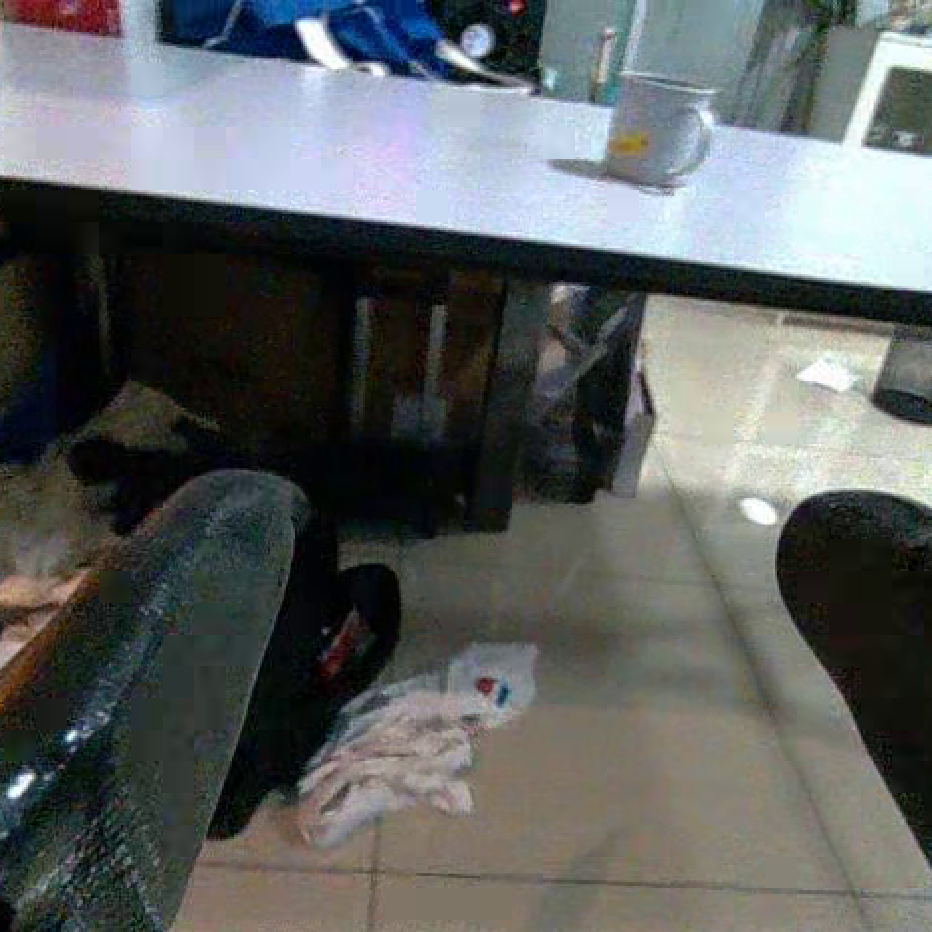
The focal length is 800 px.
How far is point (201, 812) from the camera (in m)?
0.073
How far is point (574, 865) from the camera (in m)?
0.861
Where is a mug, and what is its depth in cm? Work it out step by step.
Location: (663, 117)
Endpoints: (610, 122), (709, 144)
Apparent span = √((709 − 610)² + (144 − 122)²) = 101 px
Physical span ≈ 7.9 cm
Distance = focal length × physical span ÷ apparent span = 800 × 7.9 ÷ 101 = 62.6 cm
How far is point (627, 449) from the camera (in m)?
1.436
